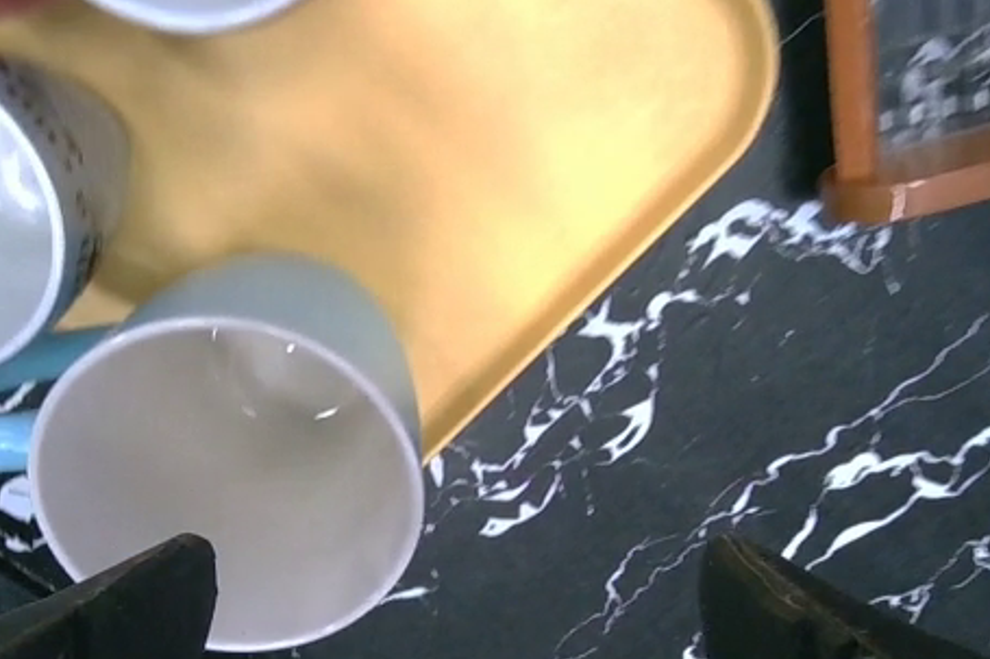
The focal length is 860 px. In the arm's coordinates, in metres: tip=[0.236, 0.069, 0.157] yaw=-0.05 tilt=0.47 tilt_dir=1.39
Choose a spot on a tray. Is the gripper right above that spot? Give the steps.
Tray: pixel (497, 101)
Where the gripper would land: (437, 328)
Gap right in the image ≈ 0.018 m
Gap up in the image ≈ 0.069 m
Image right, in the arm's axes = (cos(yaw), sin(yaw)) = (cos(-0.05), sin(-0.05)) = (0.999, -0.050)
Image up, in the arm's axes = (-sin(yaw), cos(yaw)) = (0.050, 0.999)
Move = gap right × image right + gap up × image up = 0.018 × (0.999, -0.050) + 0.069 × (0.050, 0.999) = (0.021, 0.068) m
Goal = tip + move = (0.236, 0.069) + (0.021, 0.068) = (0.257, 0.137) m
Distance to move = √(0.021² + 0.068²) = 0.071 m
Lined up (within 0.02 m)? 0.071 ≥ 0.02, so no
